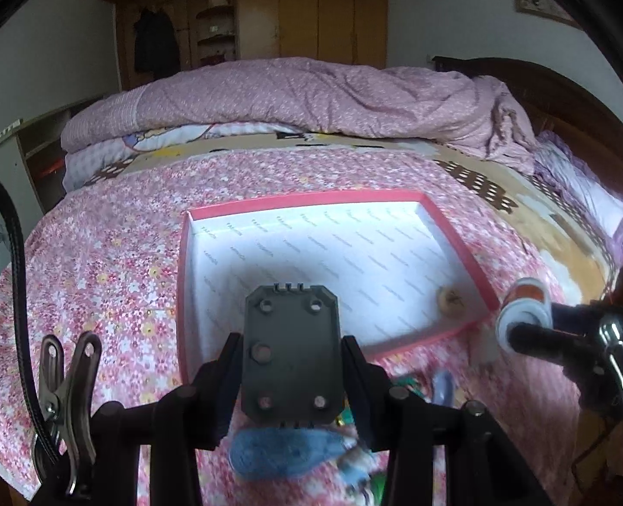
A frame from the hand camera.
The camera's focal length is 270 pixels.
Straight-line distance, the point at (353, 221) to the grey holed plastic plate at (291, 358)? ~217mm.
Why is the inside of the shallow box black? The inside of the box isn't black; it is white with small grey markings.
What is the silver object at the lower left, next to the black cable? It is a metal spring clamp.
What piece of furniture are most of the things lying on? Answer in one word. Bed
